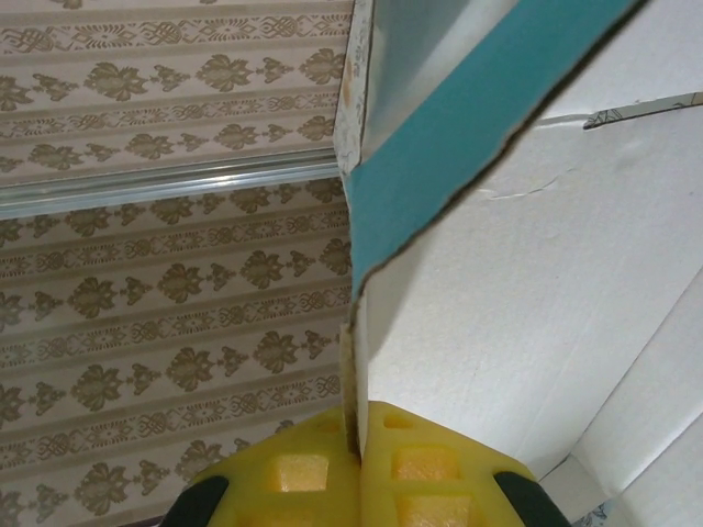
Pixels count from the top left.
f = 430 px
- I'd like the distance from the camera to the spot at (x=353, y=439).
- approx. 7.3 centimetres
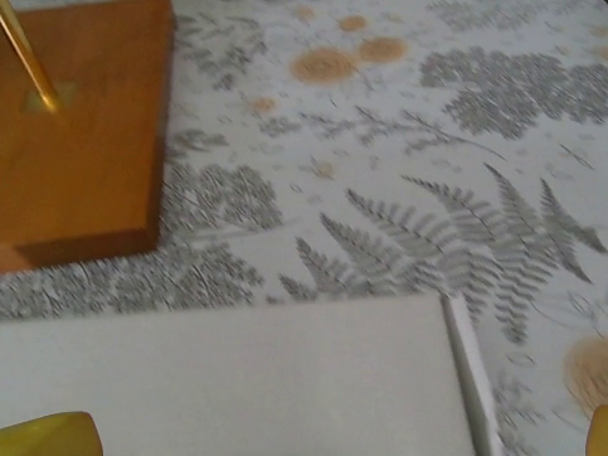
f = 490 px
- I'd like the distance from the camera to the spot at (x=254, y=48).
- approx. 33.2 centimetres
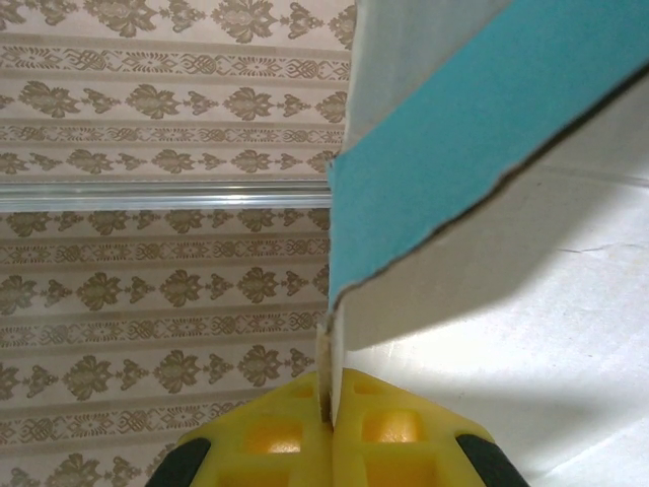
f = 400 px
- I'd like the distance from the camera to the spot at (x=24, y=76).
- approx. 50.1 centimetres
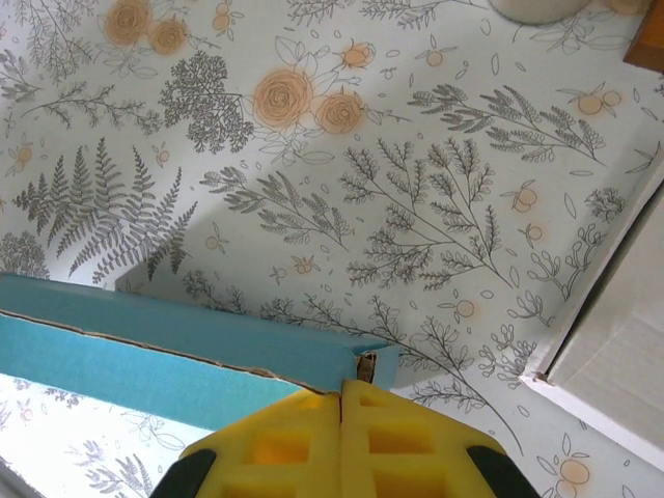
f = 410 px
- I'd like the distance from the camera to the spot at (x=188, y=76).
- approx. 28.3 centimetres
